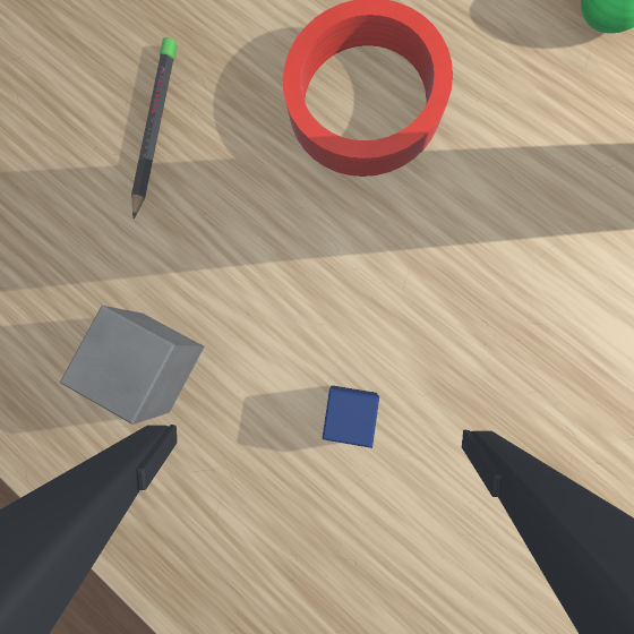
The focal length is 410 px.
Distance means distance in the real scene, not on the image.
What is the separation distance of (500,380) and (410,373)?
0.169 feet

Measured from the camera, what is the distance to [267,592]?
0.775ft

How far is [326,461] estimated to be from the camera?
0.24 meters

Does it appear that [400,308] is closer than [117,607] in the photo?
Yes

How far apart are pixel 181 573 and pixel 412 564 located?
13.4 centimetres

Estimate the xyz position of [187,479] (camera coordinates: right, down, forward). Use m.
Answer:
(-0.078, 0.097, 0.245)

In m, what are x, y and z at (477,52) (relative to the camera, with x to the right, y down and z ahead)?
(0.100, -0.165, 0.255)

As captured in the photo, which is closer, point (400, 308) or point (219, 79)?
point (400, 308)

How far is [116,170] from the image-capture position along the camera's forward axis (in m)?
0.27

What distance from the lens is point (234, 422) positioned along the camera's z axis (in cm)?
24.6

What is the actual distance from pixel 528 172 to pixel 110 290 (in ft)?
0.88

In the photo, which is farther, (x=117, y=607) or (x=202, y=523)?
(x=117, y=607)

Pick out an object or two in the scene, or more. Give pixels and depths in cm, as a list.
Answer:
- pencil (153, 123): 25.8 cm
- block (351, 416): 21.5 cm
- cube (131, 365): 20.8 cm

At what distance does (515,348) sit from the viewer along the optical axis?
0.780ft

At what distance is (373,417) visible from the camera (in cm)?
21.4

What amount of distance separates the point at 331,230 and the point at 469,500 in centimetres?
17.7

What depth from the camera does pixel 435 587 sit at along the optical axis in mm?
230

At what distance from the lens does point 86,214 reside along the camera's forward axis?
26.5cm
